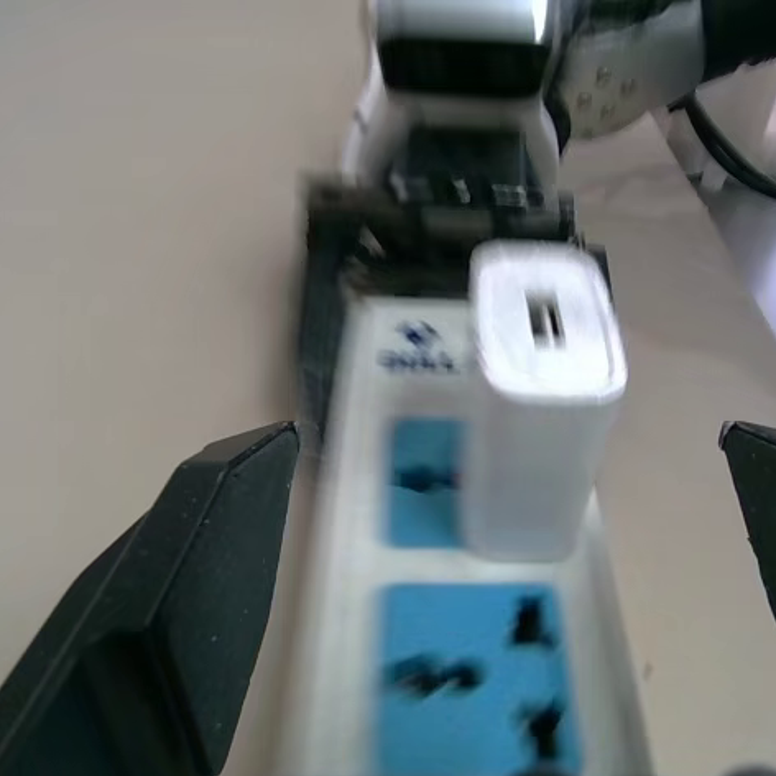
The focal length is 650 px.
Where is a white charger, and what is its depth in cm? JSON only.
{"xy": [551, 360], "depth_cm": 11.0}
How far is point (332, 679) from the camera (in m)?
0.118
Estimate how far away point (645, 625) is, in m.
0.153
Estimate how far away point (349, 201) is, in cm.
19.1
